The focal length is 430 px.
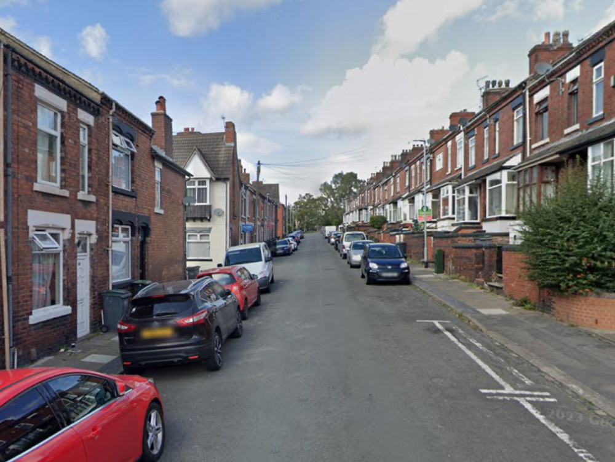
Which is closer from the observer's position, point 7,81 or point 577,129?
point 7,81

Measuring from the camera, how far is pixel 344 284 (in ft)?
60.1

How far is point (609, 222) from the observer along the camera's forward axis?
8.94m

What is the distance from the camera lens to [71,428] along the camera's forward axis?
3188mm

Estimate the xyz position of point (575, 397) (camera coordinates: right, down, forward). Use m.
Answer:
(3.56, 2.21, 5.71)

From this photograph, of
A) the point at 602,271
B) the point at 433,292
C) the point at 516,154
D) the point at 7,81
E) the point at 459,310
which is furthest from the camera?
the point at 516,154

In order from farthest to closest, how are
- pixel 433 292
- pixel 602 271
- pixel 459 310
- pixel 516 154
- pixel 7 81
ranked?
pixel 516 154 → pixel 433 292 → pixel 459 310 → pixel 602 271 → pixel 7 81

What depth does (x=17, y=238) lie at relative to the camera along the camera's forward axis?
298 inches

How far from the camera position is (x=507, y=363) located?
23.8ft

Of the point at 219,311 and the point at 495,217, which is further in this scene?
the point at 495,217

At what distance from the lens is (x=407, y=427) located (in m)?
4.77

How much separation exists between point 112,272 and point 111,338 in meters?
2.39

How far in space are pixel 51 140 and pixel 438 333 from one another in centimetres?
931

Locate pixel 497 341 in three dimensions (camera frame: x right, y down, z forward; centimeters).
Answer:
(381, 223, 862)

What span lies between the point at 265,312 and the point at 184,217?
7.52 meters

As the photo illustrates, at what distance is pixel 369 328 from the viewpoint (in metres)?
9.90

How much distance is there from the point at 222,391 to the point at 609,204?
8635mm

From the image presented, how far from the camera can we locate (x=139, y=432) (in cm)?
398

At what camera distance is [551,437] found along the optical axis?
4.55m

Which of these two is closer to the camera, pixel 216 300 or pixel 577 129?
pixel 216 300

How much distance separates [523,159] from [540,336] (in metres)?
12.8

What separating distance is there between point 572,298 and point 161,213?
12676mm

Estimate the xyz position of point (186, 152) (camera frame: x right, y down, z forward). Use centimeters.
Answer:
(-835, -543, 2952)
